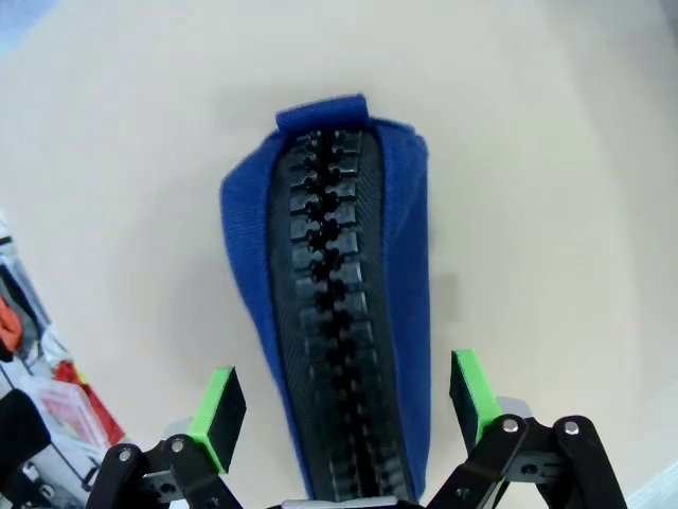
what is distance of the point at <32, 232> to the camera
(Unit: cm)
19.4
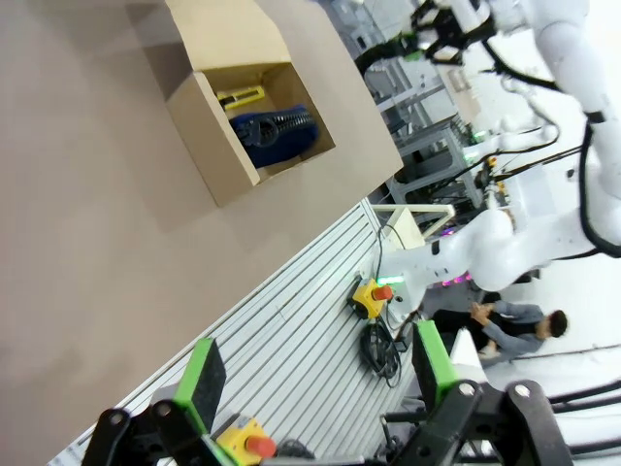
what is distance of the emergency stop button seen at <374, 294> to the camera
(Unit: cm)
87.7
